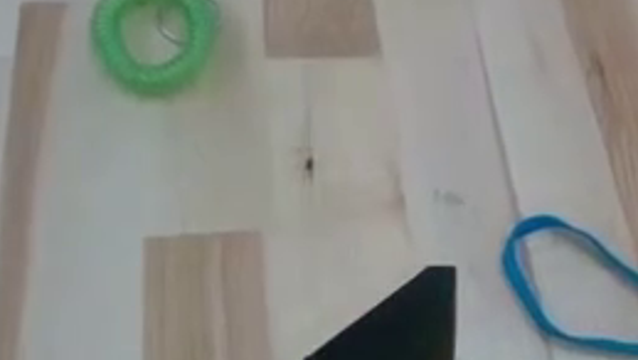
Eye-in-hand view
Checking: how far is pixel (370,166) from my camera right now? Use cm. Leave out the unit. 30.5
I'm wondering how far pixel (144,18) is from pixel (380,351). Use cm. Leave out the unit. 27.2
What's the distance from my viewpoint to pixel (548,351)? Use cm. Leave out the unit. 27.3
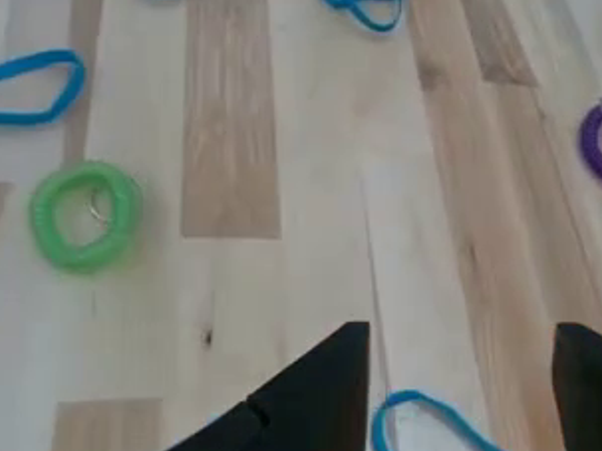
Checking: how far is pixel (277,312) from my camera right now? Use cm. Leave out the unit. 29.3
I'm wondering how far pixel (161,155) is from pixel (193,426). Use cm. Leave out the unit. 13.2
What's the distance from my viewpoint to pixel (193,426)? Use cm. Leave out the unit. 26.3
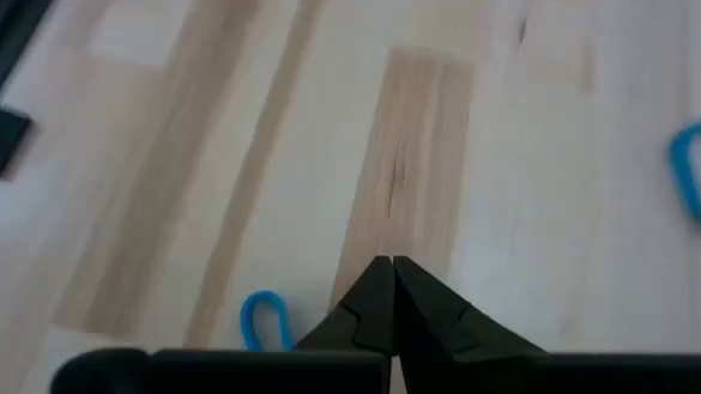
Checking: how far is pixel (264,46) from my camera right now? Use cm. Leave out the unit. 16.5
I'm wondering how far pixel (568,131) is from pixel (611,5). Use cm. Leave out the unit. 7.5
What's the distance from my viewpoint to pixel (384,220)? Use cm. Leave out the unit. 14.4
